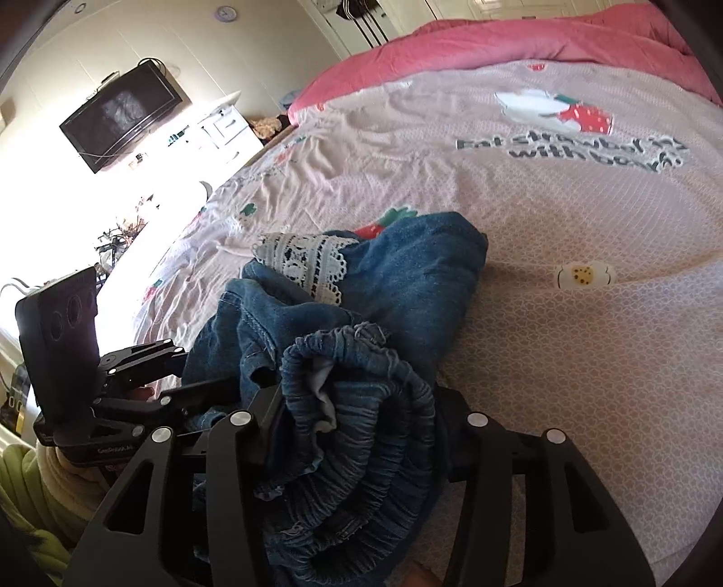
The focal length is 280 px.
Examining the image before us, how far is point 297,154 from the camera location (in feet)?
1.668

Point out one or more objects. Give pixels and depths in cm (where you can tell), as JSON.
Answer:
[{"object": "wall TV", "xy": [122, 118]}, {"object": "pants", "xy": [416, 271], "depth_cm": 12.1}]

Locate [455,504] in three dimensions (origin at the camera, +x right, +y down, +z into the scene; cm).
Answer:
(3.9, 8.3, 8.3)

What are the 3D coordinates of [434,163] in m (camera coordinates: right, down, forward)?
(0.073, -0.130, 0.241)

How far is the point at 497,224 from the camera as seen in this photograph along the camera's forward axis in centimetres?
16.1

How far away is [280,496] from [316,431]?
0.106 ft

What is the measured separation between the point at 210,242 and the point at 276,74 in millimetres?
2464

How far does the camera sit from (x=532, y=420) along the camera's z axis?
8.7 cm

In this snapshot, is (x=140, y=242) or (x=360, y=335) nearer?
(x=360, y=335)

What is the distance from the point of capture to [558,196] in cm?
14.6

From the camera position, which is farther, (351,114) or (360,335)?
(351,114)

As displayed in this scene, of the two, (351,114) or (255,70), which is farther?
(255,70)

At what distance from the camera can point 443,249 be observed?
118 millimetres

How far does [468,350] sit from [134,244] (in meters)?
1.551

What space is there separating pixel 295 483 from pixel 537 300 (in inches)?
5.20

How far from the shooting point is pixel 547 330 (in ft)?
0.345

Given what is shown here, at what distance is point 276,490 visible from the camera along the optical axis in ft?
0.254

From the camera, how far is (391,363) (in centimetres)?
8.7
